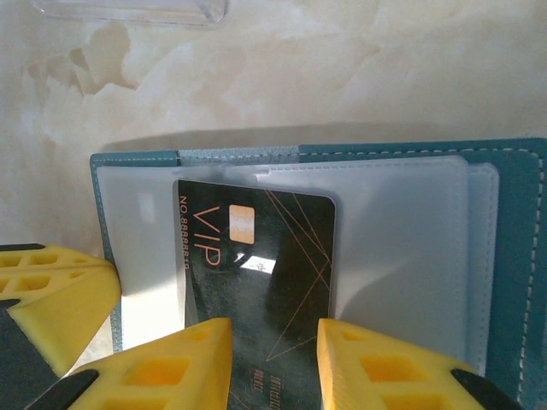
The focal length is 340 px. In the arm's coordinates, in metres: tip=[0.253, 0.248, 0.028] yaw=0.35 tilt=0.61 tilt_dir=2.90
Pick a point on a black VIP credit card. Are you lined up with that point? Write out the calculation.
Black VIP credit card: pixel (256, 256)
Where the gripper would land if it went straight down: (289, 323)
Error right in the picture ≈ -0.011 m
Error up in the picture ≈ 0.020 m
Picture right, in the arm's axes = (cos(yaw), sin(yaw)) = (cos(0.35), sin(0.35)) = (0.939, 0.343)
Picture up, in the arm's axes = (-sin(yaw), cos(yaw)) = (-0.343, 0.939)
Move = error right × picture right + error up × picture up = -0.011 × (0.939, 0.343) + 0.020 × (-0.343, 0.939) = (-0.017, 0.015) m
Target = tip + move = (0.253, 0.248) + (-0.017, 0.015) = (0.236, 0.263) m
Distance to move = √((-0.017)² + 0.015²) = 0.023 m
Lined up (within 0.02 m)? 0.023 ≥ 0.02, so no
